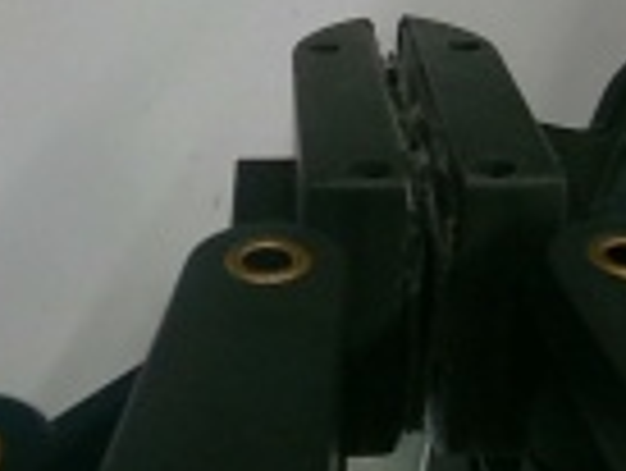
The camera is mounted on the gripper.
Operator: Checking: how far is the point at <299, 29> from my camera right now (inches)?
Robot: 9.0 inches
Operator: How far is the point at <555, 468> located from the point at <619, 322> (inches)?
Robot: 0.7 inches
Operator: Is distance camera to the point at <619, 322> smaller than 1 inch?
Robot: no
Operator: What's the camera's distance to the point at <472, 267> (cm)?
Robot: 8.5 centimetres
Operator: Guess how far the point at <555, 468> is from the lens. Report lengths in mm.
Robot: 82 millimetres
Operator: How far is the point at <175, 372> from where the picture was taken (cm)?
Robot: 6.6 centimetres
